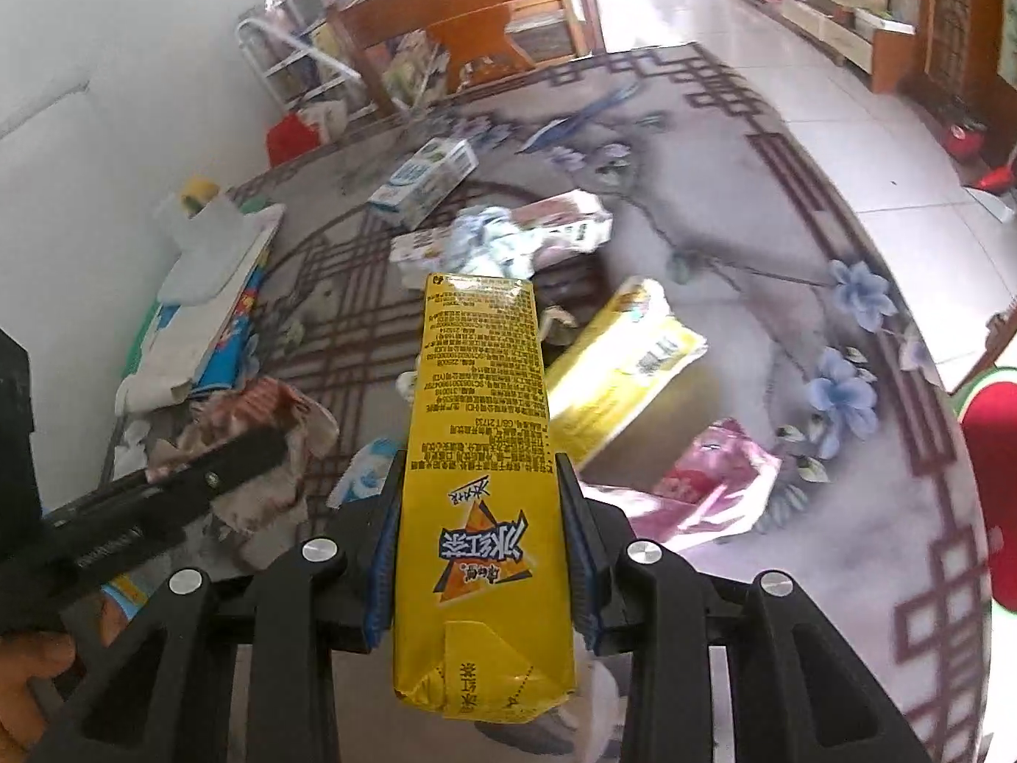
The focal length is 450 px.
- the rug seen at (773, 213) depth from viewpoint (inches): 12.0
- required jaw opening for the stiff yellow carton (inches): 1.4
